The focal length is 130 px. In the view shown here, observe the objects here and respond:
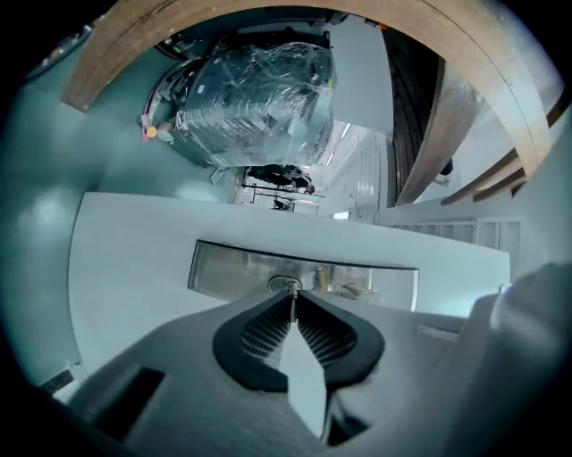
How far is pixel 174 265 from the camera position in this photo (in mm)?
149

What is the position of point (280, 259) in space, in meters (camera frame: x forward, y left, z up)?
(0.145, 0.009, -0.034)

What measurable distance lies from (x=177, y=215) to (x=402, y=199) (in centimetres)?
172.4

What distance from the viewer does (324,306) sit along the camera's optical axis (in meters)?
0.079

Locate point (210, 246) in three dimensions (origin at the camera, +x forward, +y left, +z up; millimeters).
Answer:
(150, 94, -23)

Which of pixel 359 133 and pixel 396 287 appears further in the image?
pixel 359 133

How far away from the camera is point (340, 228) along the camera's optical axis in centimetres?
15.6

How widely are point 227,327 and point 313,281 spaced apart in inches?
4.00

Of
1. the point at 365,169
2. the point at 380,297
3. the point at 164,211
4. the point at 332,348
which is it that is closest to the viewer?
the point at 332,348

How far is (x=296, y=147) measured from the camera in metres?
0.709

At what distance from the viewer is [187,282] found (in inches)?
5.65

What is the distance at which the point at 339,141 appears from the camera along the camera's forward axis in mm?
3087

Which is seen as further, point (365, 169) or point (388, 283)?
point (365, 169)

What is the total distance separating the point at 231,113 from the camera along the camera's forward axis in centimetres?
50.7

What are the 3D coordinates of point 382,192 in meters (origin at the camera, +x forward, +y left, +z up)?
(1.642, -1.322, 0.502)

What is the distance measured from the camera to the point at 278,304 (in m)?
0.090

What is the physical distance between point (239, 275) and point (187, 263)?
0.076 meters

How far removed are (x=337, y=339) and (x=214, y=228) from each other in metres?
0.168

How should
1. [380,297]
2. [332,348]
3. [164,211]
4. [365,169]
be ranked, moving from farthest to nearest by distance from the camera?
1. [365,169]
2. [164,211]
3. [380,297]
4. [332,348]

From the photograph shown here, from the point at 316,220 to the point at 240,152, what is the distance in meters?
0.881

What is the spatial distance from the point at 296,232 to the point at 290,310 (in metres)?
0.083

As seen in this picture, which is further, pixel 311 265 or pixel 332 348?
pixel 311 265

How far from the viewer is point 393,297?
132mm
